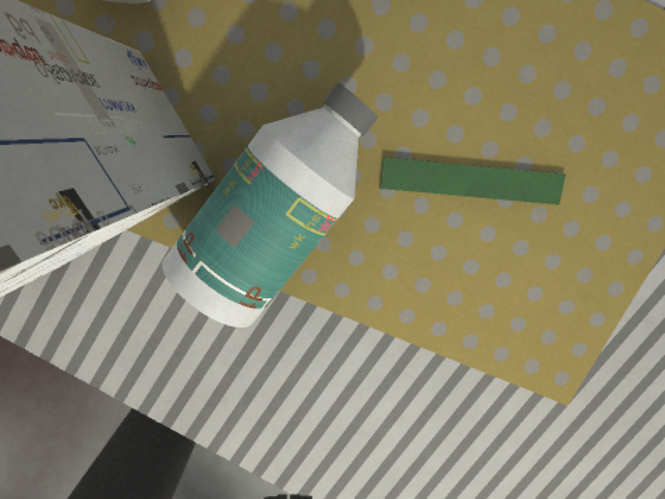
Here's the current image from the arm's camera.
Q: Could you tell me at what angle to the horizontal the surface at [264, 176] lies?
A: 26 degrees.
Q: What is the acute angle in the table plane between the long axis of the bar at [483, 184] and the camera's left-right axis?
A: 5 degrees.
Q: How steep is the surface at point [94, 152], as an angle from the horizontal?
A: 90 degrees.
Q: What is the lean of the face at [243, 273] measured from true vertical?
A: 75 degrees.
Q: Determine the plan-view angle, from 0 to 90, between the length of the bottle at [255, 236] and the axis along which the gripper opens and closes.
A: 50 degrees.
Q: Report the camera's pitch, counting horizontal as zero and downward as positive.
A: 76 degrees.
